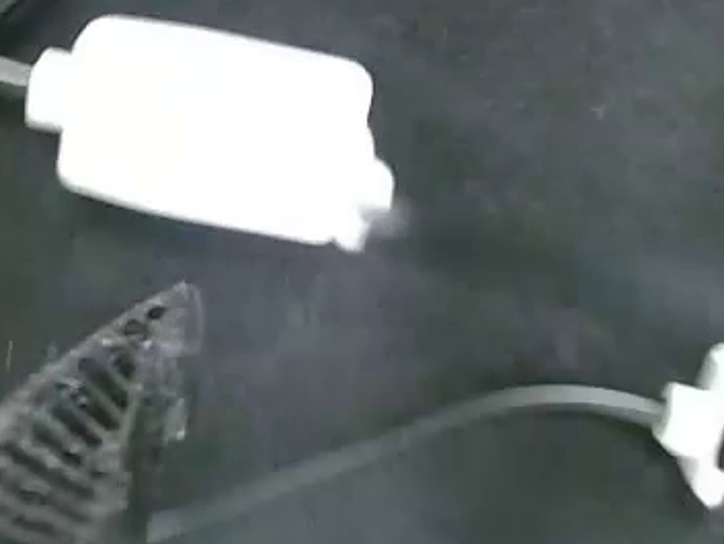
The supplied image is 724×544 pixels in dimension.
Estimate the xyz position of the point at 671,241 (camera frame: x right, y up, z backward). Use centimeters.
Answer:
(5.6, 0.6, -17.5)

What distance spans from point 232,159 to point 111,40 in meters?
0.028

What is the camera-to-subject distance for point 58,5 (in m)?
0.157

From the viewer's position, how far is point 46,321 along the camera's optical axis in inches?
6.84

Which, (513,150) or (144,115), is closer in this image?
(144,115)

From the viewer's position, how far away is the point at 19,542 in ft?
0.285

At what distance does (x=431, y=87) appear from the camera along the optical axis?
0.164 metres

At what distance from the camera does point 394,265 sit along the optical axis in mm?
174

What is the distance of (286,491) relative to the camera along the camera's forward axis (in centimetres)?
18.6

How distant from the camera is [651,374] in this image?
0.599 feet

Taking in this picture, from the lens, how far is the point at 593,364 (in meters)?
0.181

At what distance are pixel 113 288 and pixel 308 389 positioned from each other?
1.64 inches

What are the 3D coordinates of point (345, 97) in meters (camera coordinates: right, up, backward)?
(-0.003, 0.028, -0.150)

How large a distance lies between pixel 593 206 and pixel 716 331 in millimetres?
33

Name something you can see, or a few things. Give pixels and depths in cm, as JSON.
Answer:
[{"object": "smaller plug", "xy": [698, 413], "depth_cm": 17.7}, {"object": "flat white plug", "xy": [212, 128], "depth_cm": 14.9}]

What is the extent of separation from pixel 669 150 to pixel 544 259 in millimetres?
29

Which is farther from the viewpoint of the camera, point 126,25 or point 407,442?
point 407,442

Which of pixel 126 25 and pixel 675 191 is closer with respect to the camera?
pixel 126 25
